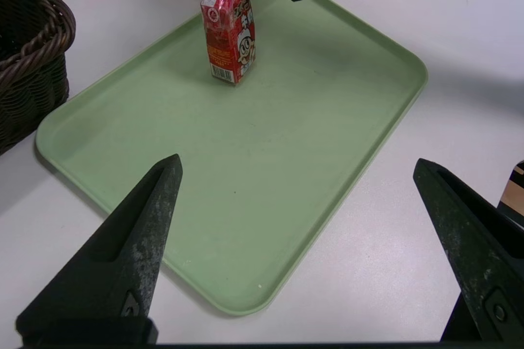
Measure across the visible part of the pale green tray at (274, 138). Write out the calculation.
True span: about 27.2 cm
Edge pixels: (141, 52), (341, 200)
Span in pixels = sqrt((341 - 141)^2 + (200 - 52)^2) = 249 px
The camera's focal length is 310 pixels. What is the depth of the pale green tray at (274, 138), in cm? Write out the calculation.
Depth = focal length * true span / span in pixels = 310 * 27.2 / 249 = 33.9 cm
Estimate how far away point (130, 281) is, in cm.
7.5
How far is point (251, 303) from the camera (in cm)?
26.5
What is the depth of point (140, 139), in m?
0.313
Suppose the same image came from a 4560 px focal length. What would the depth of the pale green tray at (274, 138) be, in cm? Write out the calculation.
Depth = focal length * true span / span in pixels = 4560 * 27.2 / 249 = 498.1 cm
